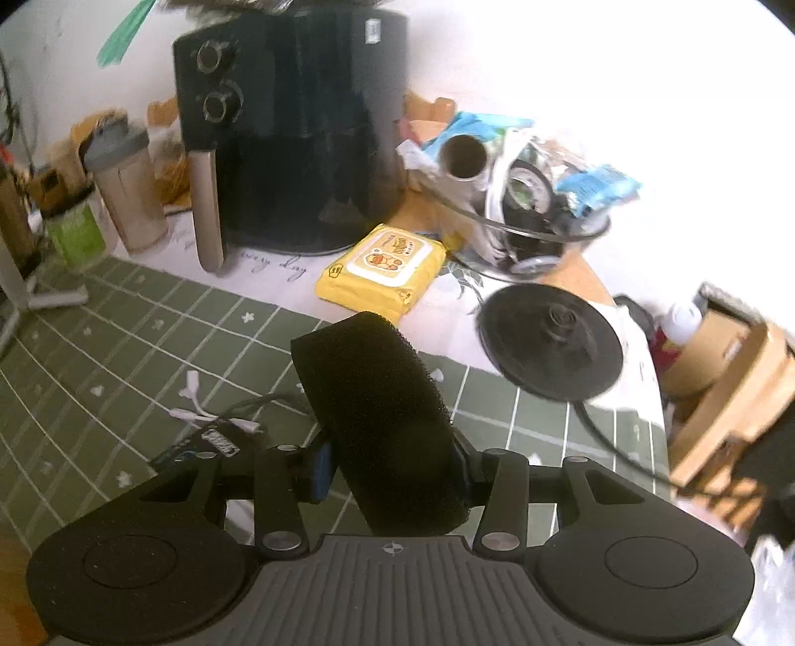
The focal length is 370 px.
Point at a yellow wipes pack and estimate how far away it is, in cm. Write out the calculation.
Location: (382, 268)
Edge pixels: (340, 257), (428, 287)
Span in pixels = √((428 − 340)² + (287 − 257)²) = 93 px
True span ≈ 9.2 cm
Distance from the camera = focal length × true span ÷ span in pixels = 370 × 9.2 ÷ 93 = 36.6 cm
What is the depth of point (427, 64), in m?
0.487
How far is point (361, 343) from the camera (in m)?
0.145
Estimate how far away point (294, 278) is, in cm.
39.4
